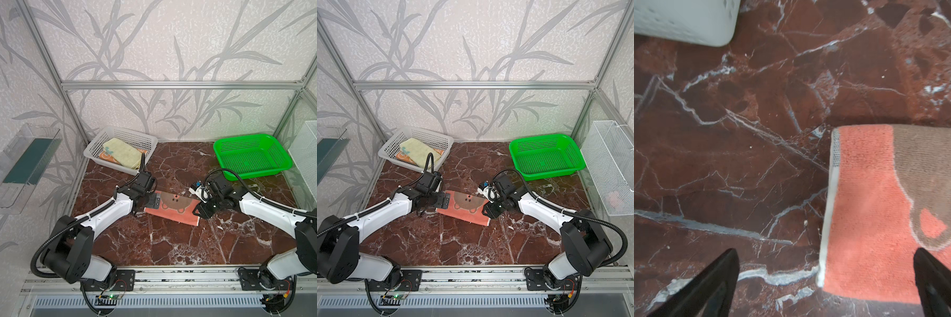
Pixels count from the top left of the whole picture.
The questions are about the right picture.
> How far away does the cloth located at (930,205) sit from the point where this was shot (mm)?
Approx. 132 millimetres.
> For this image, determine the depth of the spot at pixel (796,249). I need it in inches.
Approx. 6.6 inches.
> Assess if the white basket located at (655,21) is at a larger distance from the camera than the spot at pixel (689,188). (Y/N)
N.
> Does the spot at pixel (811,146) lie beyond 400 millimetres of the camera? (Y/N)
N.
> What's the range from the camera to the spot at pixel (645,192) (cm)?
Approx. 20.2 centimetres.
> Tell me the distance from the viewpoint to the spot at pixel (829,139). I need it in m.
Approx. 0.164 metres.
